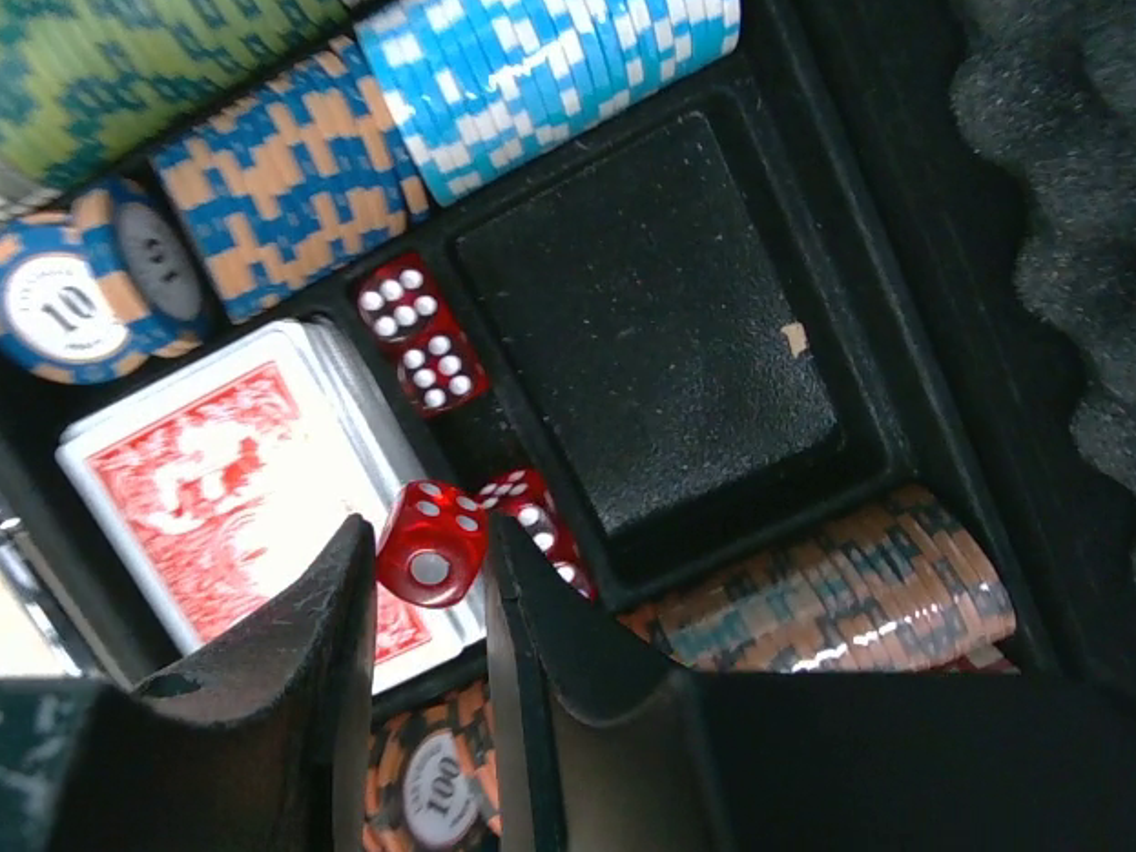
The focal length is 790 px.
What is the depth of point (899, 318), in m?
0.16
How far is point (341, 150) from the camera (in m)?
0.15
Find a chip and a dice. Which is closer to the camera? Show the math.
Chip: pixel (42, 303), depth ≈ 18.0 cm
Dice: pixel (429, 559), depth ≈ 13.6 cm
Compare the depths: 13.6 < 18.0
Answer: dice
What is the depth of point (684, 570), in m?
0.19
